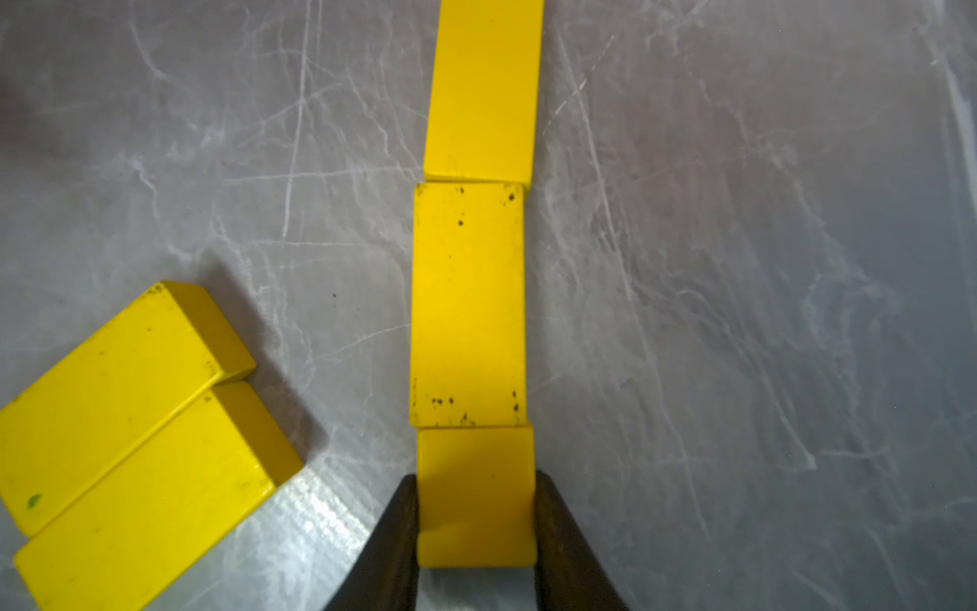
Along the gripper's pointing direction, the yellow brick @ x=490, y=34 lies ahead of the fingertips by 0.064 metres.
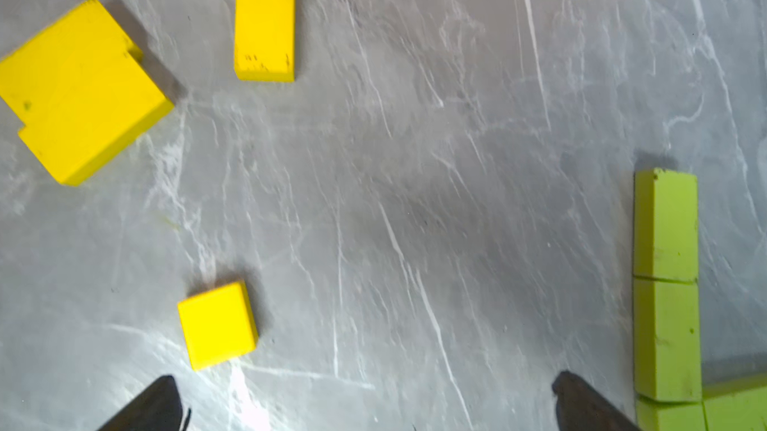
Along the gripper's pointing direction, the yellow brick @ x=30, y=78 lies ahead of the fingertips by 0.117 metres.
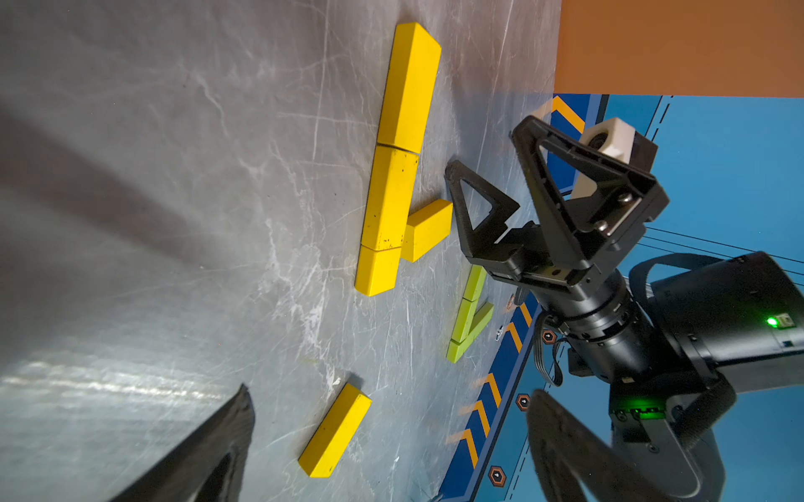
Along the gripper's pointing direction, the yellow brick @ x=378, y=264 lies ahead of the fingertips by 0.099 metres.
